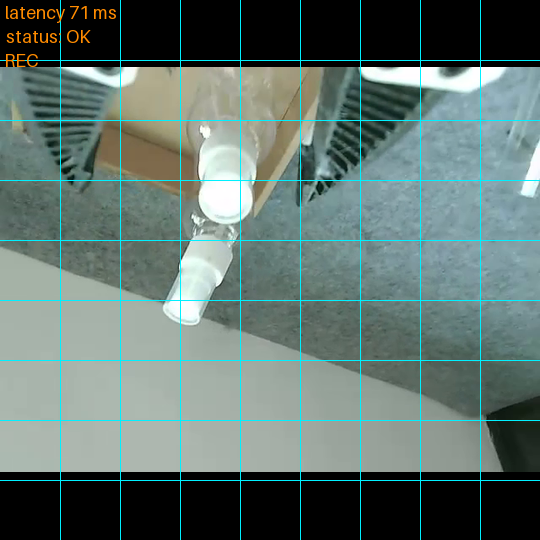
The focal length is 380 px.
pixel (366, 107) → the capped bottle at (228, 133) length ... 71 mm.
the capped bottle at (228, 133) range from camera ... 144 mm.
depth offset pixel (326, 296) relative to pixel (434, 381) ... -123 mm.
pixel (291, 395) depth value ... 424 mm.
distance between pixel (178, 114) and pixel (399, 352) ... 366 mm.
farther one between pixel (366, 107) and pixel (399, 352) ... Pixel (399, 352).
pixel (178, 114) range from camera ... 252 mm.
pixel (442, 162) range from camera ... 273 mm.
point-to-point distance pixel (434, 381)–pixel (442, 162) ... 344 mm.
